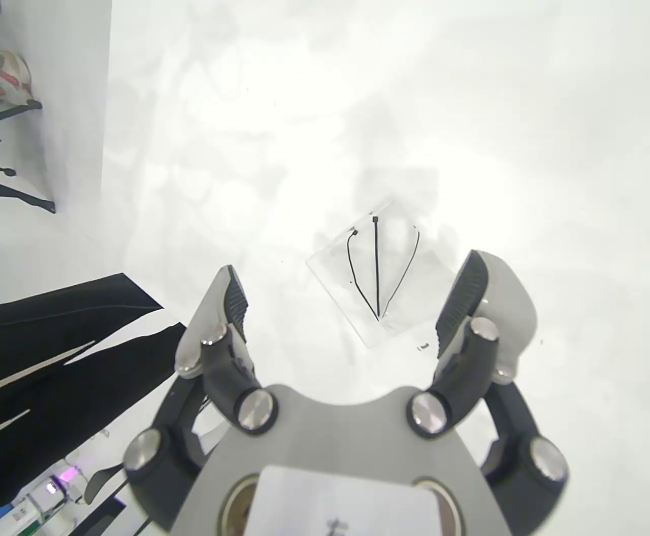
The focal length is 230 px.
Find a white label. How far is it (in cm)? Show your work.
Position in the image: (305, 503)
Opposite edges: (253, 500), (436, 500)
Apparent size = 436 - 253 = 183 px
Real size ≈ 3.7 cm
Distance from the camera = focal length · real size / apparent size = 230 · 3.7 / 183 = 4.7 cm
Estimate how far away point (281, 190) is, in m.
0.23
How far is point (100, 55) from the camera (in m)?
1.20
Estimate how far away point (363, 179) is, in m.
0.20
